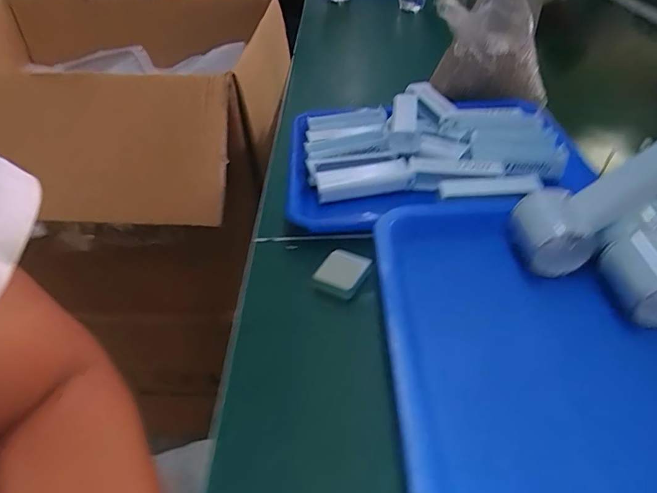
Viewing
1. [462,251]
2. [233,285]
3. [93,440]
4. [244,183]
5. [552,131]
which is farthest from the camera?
[233,285]

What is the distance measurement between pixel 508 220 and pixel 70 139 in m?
0.496

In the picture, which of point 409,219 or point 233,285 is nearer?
point 409,219

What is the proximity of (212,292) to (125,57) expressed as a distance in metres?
0.487

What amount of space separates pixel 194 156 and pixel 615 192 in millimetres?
437

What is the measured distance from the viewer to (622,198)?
1.206 feet

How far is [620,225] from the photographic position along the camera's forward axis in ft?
1.195

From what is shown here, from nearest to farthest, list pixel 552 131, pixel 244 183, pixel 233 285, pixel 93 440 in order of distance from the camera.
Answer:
pixel 93 440, pixel 552 131, pixel 244 183, pixel 233 285

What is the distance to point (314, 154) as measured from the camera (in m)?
0.530

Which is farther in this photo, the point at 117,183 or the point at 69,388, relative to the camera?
the point at 117,183

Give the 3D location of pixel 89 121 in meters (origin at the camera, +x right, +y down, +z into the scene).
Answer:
(-0.283, -0.149, 0.552)

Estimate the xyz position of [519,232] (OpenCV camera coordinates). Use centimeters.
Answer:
(17.3, -1.3, 40.6)

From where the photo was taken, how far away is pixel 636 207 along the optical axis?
0.364 meters

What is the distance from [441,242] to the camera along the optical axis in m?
0.428

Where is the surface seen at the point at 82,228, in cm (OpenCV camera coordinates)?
(-28.5, -2.1, 54.2)

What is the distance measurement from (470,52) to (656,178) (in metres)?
0.355

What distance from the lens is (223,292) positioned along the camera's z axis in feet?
2.342

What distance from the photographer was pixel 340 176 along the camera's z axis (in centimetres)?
50.0

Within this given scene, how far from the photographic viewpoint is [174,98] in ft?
1.804

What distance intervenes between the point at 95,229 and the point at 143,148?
0.110 metres

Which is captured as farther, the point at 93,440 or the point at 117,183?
the point at 117,183

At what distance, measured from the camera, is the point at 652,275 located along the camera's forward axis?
0.343 metres

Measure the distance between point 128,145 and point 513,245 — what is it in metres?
0.447
